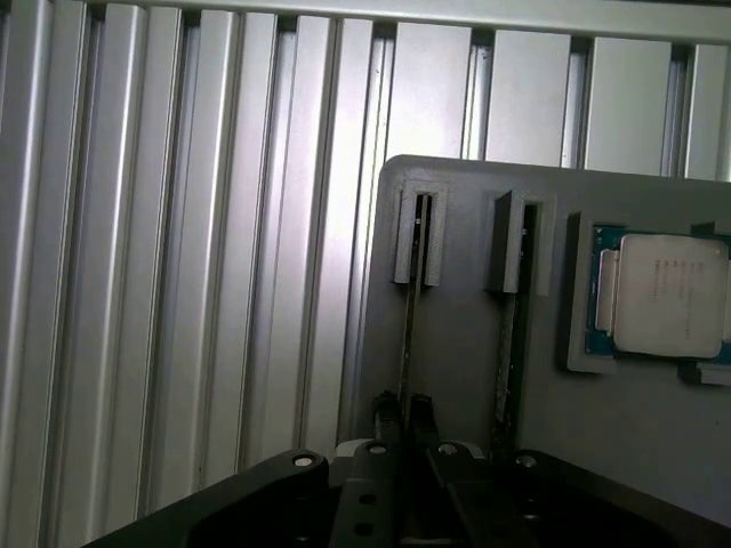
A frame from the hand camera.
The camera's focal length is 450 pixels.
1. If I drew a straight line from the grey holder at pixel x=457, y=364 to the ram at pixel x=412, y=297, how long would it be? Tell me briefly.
~3.3 centimeters
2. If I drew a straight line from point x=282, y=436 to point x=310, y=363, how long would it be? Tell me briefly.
~3.2 centimeters
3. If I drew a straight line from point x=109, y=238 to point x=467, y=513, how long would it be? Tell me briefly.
~17.3 centimeters
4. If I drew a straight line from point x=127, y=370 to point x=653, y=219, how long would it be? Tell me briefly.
~21.6 centimeters
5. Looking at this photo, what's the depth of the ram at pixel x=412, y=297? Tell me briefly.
Maybe 16.4 centimeters.
